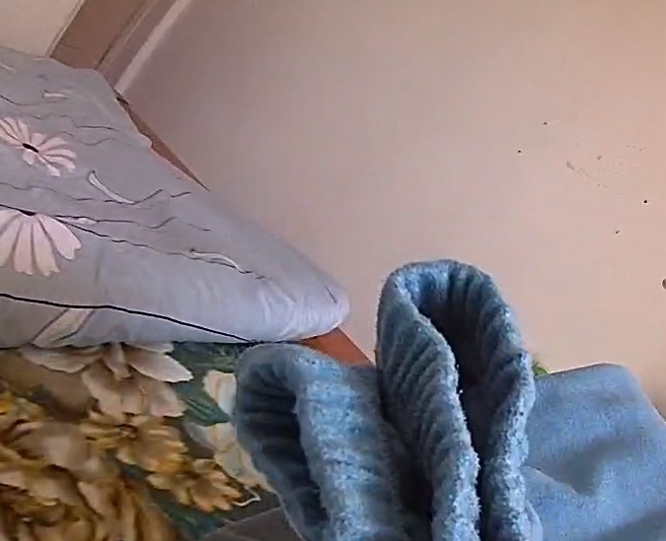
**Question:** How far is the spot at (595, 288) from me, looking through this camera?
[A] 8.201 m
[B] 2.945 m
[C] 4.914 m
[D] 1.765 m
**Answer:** D

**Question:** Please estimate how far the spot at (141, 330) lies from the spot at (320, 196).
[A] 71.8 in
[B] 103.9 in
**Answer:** A

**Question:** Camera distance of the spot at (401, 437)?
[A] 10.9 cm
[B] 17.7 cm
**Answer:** A

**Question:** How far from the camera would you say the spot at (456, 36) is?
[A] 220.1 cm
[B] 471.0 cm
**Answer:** A

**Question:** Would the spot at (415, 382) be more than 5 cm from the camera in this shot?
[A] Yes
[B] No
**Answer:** A

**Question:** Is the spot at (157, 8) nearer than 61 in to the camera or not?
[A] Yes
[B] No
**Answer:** B

